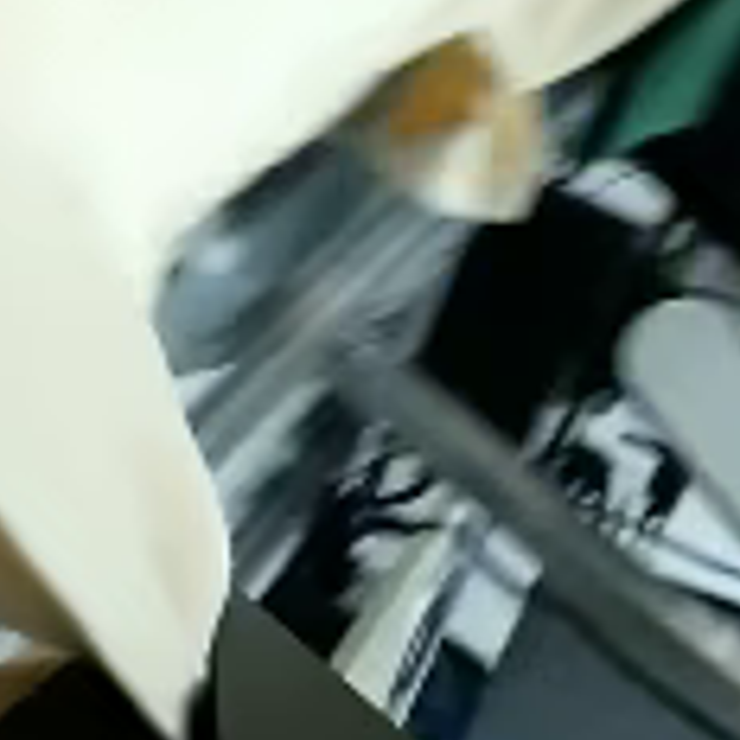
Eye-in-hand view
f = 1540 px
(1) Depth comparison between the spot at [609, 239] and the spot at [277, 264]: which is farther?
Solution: the spot at [609, 239]
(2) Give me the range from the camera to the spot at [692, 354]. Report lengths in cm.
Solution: approx. 72.6 centimeters
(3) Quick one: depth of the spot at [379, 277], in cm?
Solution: approx. 62.4 centimeters
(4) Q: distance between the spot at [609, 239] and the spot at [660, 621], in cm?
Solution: approx. 24.7 centimeters
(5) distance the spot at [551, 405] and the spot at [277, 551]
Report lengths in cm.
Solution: approx. 16.3 centimeters
